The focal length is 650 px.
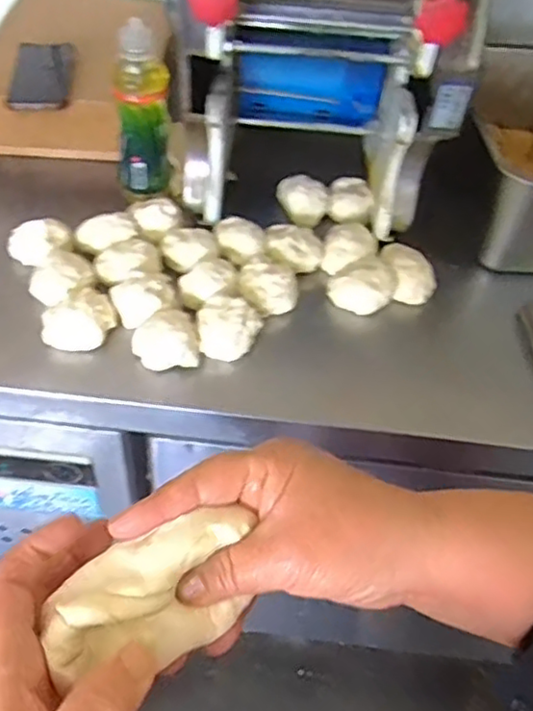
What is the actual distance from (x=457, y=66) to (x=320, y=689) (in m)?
1.076

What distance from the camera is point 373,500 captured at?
28.0 cm

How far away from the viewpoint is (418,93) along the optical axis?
2.399 ft

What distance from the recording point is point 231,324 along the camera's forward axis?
0.696 m

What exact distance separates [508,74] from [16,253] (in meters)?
0.730

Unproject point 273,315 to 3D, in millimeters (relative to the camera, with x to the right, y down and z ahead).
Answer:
(8, -47, 735)

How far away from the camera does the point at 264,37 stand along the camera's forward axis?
718 mm

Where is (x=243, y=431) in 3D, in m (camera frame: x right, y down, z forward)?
(-0.026, 0.083, 0.730)

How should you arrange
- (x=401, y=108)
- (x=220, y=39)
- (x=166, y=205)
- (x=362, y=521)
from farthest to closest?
(x=166, y=205) → (x=401, y=108) → (x=220, y=39) → (x=362, y=521)

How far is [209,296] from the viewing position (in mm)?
729

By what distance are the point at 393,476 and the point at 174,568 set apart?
515 mm

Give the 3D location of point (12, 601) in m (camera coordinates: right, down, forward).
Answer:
(-0.101, 0.098, 0.262)

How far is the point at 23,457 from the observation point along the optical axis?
770 mm

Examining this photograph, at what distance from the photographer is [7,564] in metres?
0.271

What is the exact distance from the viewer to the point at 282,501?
28.2 centimetres

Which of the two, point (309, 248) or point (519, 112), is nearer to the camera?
point (309, 248)

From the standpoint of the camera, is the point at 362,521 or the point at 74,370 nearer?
the point at 362,521

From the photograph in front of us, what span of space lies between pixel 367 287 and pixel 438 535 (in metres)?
0.498

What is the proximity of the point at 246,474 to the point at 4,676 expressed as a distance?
11.9 cm

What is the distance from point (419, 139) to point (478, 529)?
1.810 feet

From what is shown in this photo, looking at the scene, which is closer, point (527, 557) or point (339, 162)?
point (527, 557)

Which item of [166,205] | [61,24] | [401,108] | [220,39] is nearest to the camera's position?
[220,39]

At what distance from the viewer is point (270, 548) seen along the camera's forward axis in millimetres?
275
